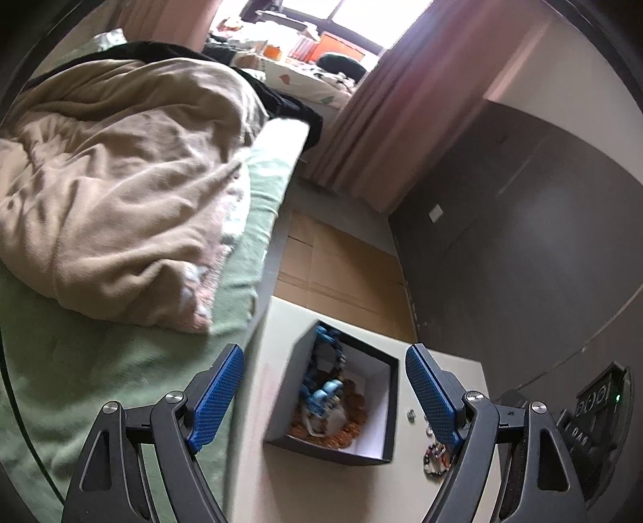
[request] Camera-wise, the black open box or point [224, 466], which is closer?
[reply] Point [224, 466].
[request] what is distance of the pale table located at [281, 483] to the camera
No need to be exact.
[reply] 16cm.
